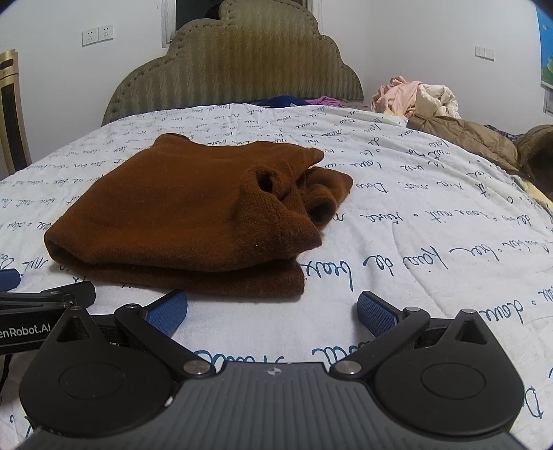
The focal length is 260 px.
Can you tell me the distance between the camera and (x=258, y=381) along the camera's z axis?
2.06 inches

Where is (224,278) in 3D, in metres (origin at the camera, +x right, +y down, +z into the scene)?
(-0.028, 0.027, 0.145)

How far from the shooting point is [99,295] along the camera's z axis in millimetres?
142

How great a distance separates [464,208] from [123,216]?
0.340 metres

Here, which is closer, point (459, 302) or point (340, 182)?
point (459, 302)

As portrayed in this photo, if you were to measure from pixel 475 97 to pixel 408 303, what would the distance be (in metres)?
2.193

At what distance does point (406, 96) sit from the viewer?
910 mm

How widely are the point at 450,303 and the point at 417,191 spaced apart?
0.172m

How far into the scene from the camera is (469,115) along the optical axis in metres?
1.435

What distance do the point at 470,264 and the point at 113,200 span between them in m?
0.294

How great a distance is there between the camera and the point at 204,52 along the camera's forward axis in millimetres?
1137

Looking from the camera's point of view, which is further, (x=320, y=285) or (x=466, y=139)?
(x=466, y=139)

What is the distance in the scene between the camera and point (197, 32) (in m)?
1.047

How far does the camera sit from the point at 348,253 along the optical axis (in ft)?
0.607

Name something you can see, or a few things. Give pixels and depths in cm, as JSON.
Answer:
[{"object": "brown sweater", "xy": [194, 215], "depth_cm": 17.6}]

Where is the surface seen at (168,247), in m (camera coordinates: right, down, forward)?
(-0.063, 0.009, 0.145)

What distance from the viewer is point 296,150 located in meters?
0.240

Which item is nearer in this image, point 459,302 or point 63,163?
point 459,302
